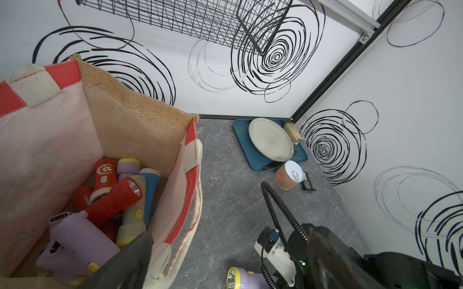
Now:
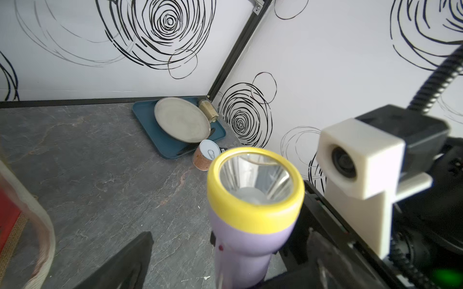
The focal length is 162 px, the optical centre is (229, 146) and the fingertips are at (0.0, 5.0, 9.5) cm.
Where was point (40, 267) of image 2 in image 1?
[186, 234]
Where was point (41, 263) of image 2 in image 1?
[187, 231]
